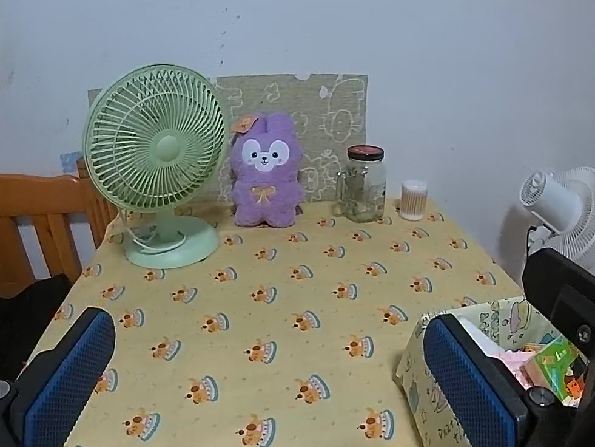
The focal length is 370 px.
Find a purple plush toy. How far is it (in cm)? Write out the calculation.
Position in the image: (267, 153)
Opposite edges: (265, 115), (269, 224)
Apparent span = √((269 - 265)² + (224 - 115)²) = 109 px
Physical span ≈ 21.6 cm
Depth = focal length · physical span / apparent span = 370 · 21.6 / 109 = 73.3 cm
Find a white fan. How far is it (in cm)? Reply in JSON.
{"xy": [577, 205], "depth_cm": 66.6}
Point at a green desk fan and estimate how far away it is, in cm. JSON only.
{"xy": [156, 126], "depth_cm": 47.8}
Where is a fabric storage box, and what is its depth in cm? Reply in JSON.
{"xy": [506, 320], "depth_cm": 31.7}
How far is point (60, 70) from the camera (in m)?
0.677
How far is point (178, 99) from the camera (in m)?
0.485
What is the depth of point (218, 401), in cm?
34.7
